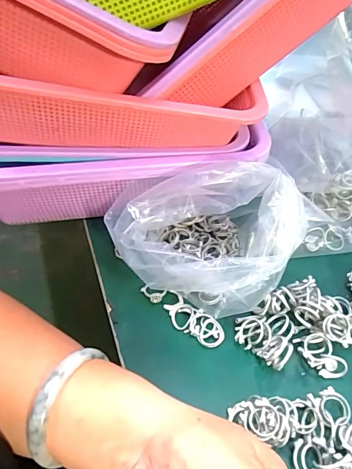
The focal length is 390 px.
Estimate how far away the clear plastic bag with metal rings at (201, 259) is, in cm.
34.7
